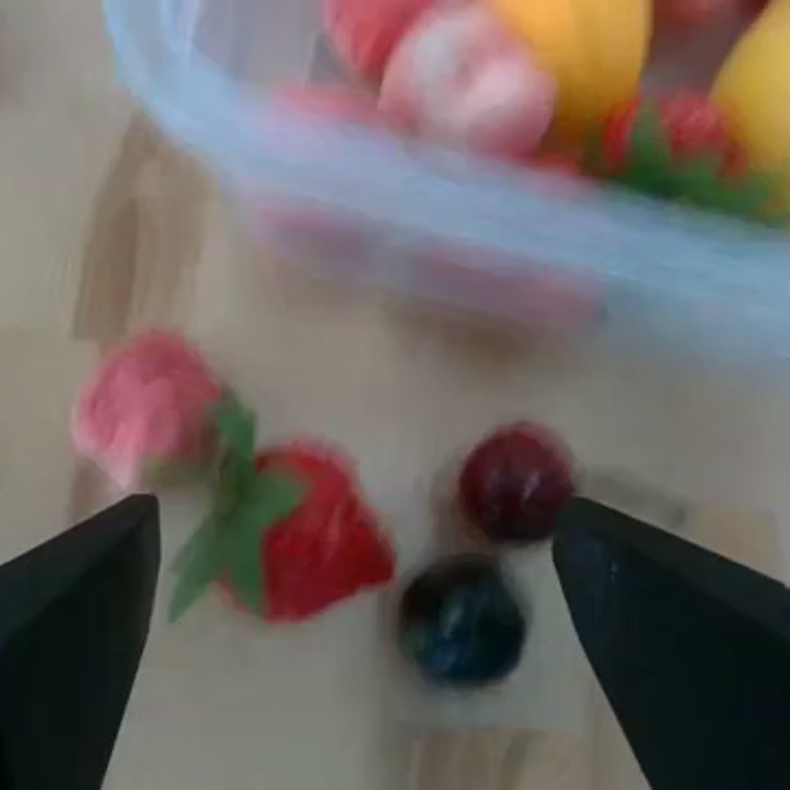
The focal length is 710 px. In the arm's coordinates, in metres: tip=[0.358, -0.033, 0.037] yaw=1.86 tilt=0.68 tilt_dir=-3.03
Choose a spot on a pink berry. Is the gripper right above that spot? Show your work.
Pink berry: pixel (152, 407)
Where the gripper would land: (344, 538)
Gap right in the picture ≈ -0.034 m
Gap up in the picture ≈ 0.022 m
Picture right, in the arm's axes = (cos(yaw), sin(yaw)) = (cos(1.86), sin(1.86)) = (-0.285, 0.958)
Picture up, in the arm's axes = (-sin(yaw), cos(yaw)) = (-0.958, -0.285)
Move = gap right × picture right + gap up × picture up = -0.034 × (-0.285, 0.958) + 0.022 × (-0.958, -0.285) = (-0.011, -0.039) m
New position = tip + move = (0.358, -0.033) + (-0.011, -0.039) = (0.347, -0.072) m
Distance to move = √((-0.011)² + (-0.039)²) = 0.041 m
Lined up (within 0.02 m)? 0.041 ≥ 0.02, so no
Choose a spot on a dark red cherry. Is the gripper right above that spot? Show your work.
Dark red cherry: pixel (514, 481)
Where the gripper would land: (344, 538)
Gap right in the picture ≈ 0.031 m
Gap up in the picture ≈ 0.011 m
Picture right, in the arm's axes = (cos(yaw), sin(yaw)) = (cos(1.86), sin(1.86)) = (-0.285, 0.958)
Picture up, in the arm's axes = (-sin(yaw), cos(yaw)) = (-0.958, -0.285)
Move = gap right × picture right + gap up × picture up = 0.031 × (-0.285, 0.958) + 0.011 × (-0.958, -0.285) = (-0.019, 0.027) m
New position = tip + move = (0.358, -0.033) + (-0.019, 0.027) = (0.339, -0.006) m
Distance to move = √((-0.019)² + 0.027²) = 0.033 m
Lined up (within 0.02 m)? 0.033 ≥ 0.02, so no
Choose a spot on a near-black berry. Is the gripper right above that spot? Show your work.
Near-black berry: pixel (464, 622)
Where the gripper would land: (344, 538)
Gap right in the picture ≈ 0.021 m
Gap up in the picture ≈ -0.015 m
Picture right, in the arm's axes = (cos(yaw), sin(yaw)) = (cos(1.86), sin(1.86)) = (-0.285, 0.958)
Picture up, in the arm's axes = (-sin(yaw), cos(yaw)) = (-0.958, -0.285)
Move = gap right × picture right + gap up × picture up = 0.021 × (-0.285, 0.958) + (-0.015) × (-0.958, -0.285) = (0.008, 0.024) m
New position = tip + move = (0.358, -0.033) + (0.008, 0.024) = (0.366, -0.009) m
Distance to move = √(0.008² + 0.024²) = 0.025 m
Lined up (within 0.02 m)? 0.025 ≥ 0.02, so no
